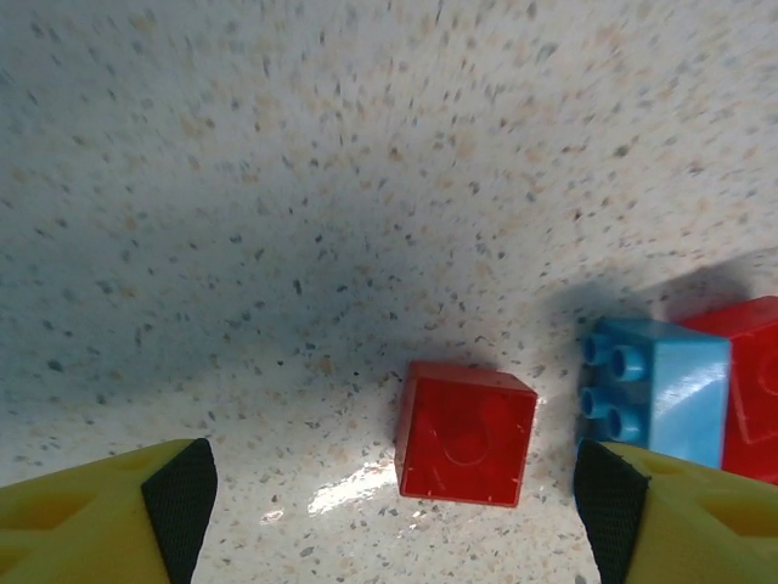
Q: Check whether the small square red plastic brick at pixel (464, 432) sits less than 1.5 centimetres away from the jaw tips. Answer yes or no.
A: no
Q: How far do I shift left or right to line up with the light blue studded brick at pixel (657, 397)? Roughly is fine. Tell me briefly.
A: Estimate: 6 centimetres to the right.
Q: After a 1.2 centimetres push forward along its pointing axis, is the end effector still shy of the light blue studded brick at pixel (657, 397)? Answer yes or no.
A: yes
